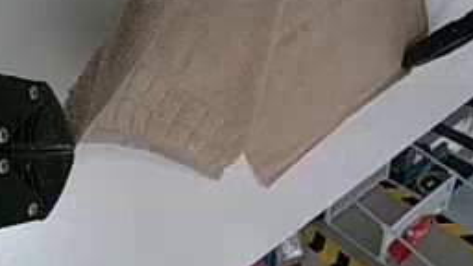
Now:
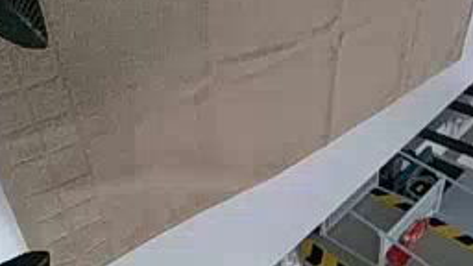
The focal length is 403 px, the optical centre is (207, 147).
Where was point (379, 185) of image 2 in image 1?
[389, 178]
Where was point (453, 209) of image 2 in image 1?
[460, 208]
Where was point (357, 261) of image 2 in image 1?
[358, 251]
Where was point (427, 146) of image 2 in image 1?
[443, 142]
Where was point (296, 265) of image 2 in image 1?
[297, 250]
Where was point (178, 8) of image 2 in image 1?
[172, 4]
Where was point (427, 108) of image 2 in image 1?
[435, 110]
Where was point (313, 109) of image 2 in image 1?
[311, 108]
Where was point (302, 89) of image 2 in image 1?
[300, 88]
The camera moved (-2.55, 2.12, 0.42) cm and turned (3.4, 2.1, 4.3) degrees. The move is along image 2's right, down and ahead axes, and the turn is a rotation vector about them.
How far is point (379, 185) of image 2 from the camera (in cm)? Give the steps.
Match in image 1: (389, 178)
Lens distortion: small
With the camera's turn undone = (389, 178) rotated by (-3.4, -2.1, -4.3) degrees = (375, 188)
Parallax in x = 375 - 379 = -4 px, too small to triangulate
Estimated depth ≈ 275.5 cm
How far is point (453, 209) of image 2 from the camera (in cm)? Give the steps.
Match in image 1: (460, 208)
Lens distortion: small
With the camera's turn undone = (460, 208) rotated by (-3.4, -2.1, -4.3) degrees = (447, 213)
Parallax in x = 447 - 453 = -6 px, too small to triangulate
Estimated depth ≈ 248.4 cm
